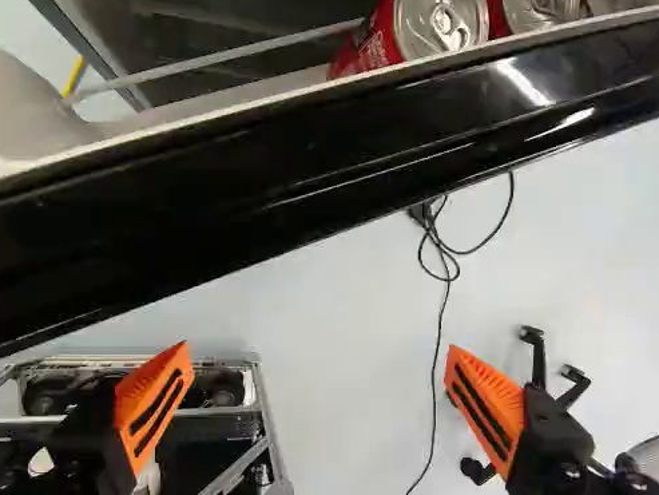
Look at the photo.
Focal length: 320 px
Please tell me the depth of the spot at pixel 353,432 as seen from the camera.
105.4 cm.
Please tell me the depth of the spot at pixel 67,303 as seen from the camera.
9.4 cm.
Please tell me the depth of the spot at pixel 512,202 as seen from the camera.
113.2 cm.
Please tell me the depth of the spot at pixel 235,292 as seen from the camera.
86.7 cm.
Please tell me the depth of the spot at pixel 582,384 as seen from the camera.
120.9 cm.
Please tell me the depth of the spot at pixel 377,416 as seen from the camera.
107.7 cm.
